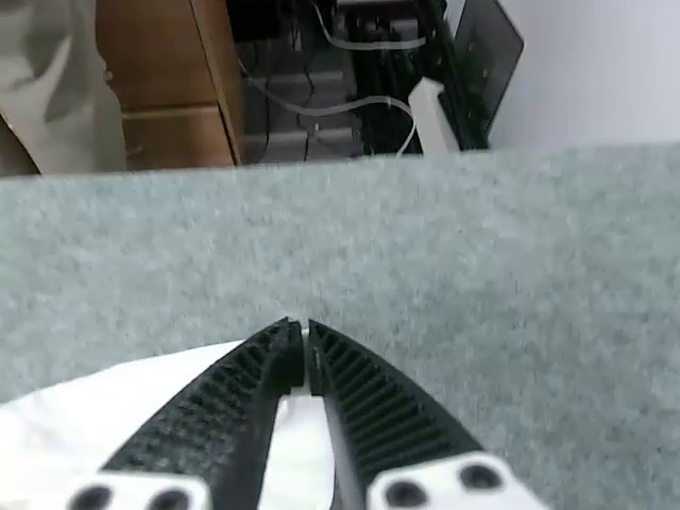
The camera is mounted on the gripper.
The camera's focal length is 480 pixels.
Prompt: Can you tell how far the spot at pixel (375, 231) is from the camera (cm)? Leave out the unit.
Response: 26.5

Prompt: Tell me: the spot at pixel (512, 287) or the spot at pixel (189, 392), which is nearer the camera?
Response: spot at pixel (189, 392)

Prompt: Estimate how far from the lens the spot at pixel (118, 480) is. Give it in cm. Leave out the unit.
Response: 7.5

